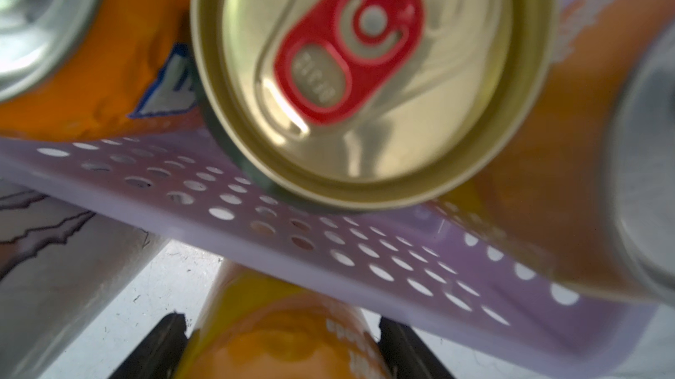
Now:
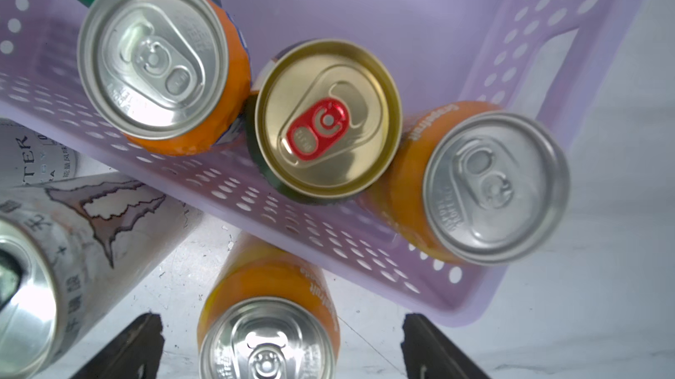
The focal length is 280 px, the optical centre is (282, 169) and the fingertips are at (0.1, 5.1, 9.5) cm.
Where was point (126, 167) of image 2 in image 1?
[7, 169]
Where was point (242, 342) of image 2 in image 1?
out of view
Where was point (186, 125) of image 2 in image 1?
[41, 62]
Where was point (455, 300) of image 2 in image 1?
[578, 338]
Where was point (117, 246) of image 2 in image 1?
out of view
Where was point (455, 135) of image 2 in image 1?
out of view
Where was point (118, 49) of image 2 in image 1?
out of view
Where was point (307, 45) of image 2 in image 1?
out of view
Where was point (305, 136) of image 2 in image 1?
[318, 67]
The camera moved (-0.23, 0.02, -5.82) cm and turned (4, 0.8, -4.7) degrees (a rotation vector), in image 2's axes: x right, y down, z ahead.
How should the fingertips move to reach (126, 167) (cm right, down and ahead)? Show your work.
In image 1: (7, 169)
Lens distortion: small
Corrected for the turn = (7, 169) rotated by (-4, -0.8, 4.7) degrees = (-1, 166)
Disparity in x = -1 - 126 = -127 px
Pixels from centre = -1 - 282 = -283 px
Depth = (focal length * move right - pixels from centre * move ahead) / disparity = (280 * (-0.23) - (-283) * (-5.82)) / (-127) = (-64.4 - 1647.06) / (-127) = -1711.46 / (-127) = 13.5 cm
Right of the camera = (x - centre x) * depth / focal length = (126 - 282) * 13.5 / 280 = -7.5 cm
Down from the camera = (y - centre y) * depth / focal length = (167 - 169) * 13.5 / 280 = -0.1 cm
Offset = (right, down, depth) - fingertips = (-7.5, -0.1, 13.5) - (0.1, 5.1, 9.5) = (-7.6, -5.2, 4.0) cm
Would the fingertips close on that exact spot? no
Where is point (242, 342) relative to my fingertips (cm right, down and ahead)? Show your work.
In image 1: out of view, so can't triangulate
Estimated depth: about 11.2 cm
Right of the camera: about -1.6 cm
Down from the camera: about 6.5 cm
Offset = (right, down, depth) - fingertips = (-1.6, 6.5, 11.2) - (0.1, 5.1, 9.5) = (-1.7, 1.4, 1.7) cm
Would the fingertips close on that exact spot? no
